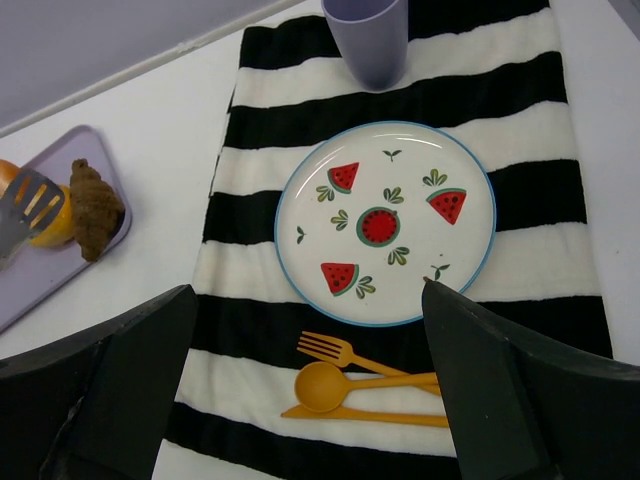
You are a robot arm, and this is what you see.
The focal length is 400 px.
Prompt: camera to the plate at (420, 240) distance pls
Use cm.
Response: I'd say 35.8 centimetres.

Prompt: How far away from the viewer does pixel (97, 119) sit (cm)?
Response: The depth is 57.6 centimetres.

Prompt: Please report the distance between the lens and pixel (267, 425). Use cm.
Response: Somewhere near 34.0 centimetres.

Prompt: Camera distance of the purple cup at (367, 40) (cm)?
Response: Maybe 36.0 centimetres.

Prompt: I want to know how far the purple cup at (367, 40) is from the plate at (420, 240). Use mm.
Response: Estimated: 189 millimetres.

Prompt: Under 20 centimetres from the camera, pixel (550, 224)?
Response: No.

